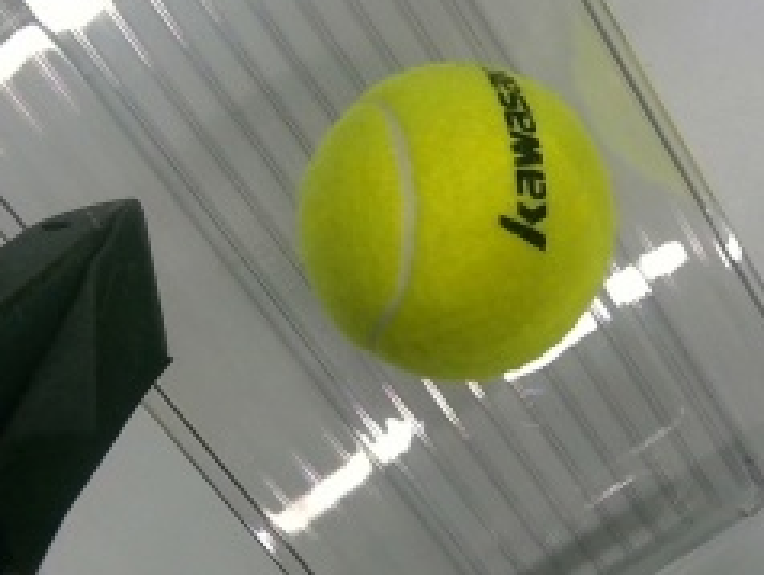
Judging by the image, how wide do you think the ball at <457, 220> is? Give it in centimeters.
6.1cm
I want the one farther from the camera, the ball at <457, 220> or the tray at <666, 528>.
The tray
